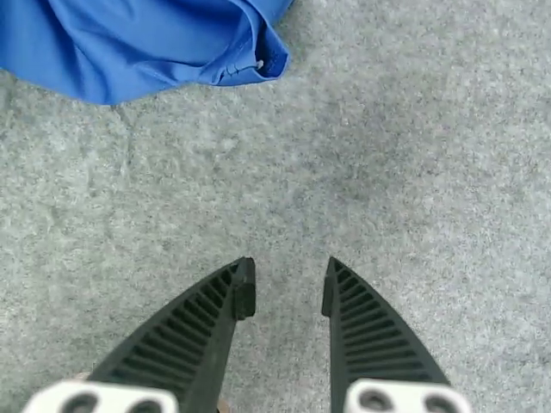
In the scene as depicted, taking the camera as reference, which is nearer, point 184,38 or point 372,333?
point 372,333

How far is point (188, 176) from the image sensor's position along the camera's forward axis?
0.241 m

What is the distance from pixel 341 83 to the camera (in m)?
0.256

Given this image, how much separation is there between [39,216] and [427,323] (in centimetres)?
26.2

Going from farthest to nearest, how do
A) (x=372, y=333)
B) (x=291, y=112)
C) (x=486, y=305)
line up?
(x=486, y=305) > (x=291, y=112) > (x=372, y=333)

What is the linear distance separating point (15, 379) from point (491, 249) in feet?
1.064

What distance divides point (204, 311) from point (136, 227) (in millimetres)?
152

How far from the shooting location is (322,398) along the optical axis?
266mm

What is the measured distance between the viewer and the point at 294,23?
0.248 metres

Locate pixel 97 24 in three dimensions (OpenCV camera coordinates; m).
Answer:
(-0.101, -0.099, 0.211)

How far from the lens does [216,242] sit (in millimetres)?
247

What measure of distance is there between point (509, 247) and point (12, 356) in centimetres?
33.8

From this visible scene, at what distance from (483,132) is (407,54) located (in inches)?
3.08

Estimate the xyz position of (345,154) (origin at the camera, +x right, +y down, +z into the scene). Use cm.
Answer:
(4.1, -3.5, 25.9)

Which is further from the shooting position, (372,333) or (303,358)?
(303,358)

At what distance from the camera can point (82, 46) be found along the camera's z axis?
211 millimetres

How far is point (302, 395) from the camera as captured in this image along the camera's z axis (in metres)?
0.263

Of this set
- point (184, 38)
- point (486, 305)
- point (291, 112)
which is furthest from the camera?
point (486, 305)

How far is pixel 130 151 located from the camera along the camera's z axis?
9.22 inches

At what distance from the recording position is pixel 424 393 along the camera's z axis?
7.2 cm

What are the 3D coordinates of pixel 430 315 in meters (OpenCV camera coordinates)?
(0.105, 0.078, 0.279)

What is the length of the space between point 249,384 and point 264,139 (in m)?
0.160

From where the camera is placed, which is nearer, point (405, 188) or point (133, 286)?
point (133, 286)
